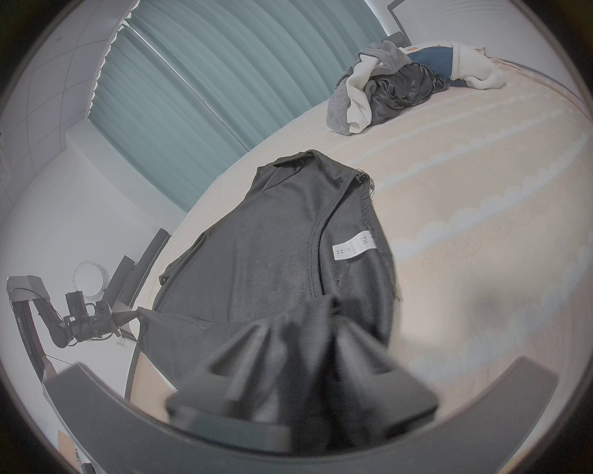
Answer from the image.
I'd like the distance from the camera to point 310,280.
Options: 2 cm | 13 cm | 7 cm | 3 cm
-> 13 cm
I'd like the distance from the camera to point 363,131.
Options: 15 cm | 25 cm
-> 25 cm
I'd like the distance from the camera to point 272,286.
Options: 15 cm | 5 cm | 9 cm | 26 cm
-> 15 cm
